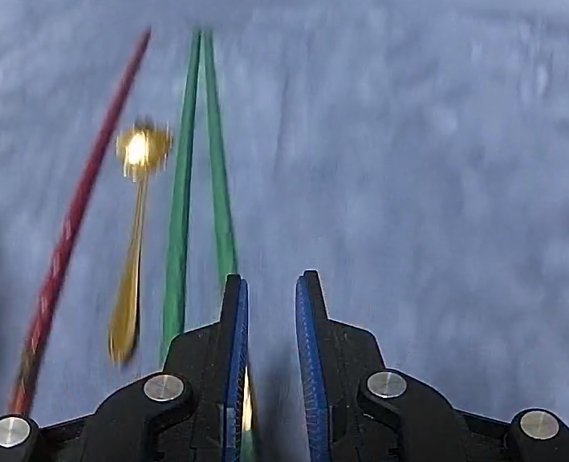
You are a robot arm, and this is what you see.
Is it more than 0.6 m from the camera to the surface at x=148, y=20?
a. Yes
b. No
b
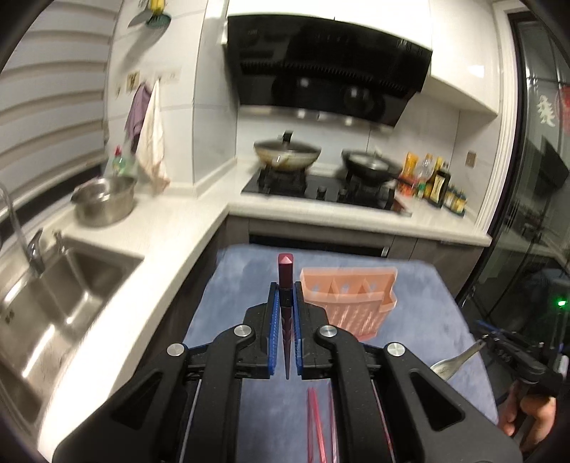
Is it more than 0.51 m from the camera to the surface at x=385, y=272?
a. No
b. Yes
a
